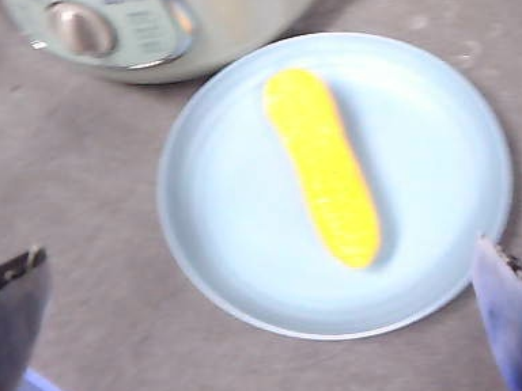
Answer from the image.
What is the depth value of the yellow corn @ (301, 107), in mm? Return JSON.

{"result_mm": 360}

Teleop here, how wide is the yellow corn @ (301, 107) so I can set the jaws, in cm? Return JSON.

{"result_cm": 3.5}

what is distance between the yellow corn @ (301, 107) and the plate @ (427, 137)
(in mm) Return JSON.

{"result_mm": 81}

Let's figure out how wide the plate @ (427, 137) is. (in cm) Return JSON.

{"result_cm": 20.1}

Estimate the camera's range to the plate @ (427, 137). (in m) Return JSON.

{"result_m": 0.374}

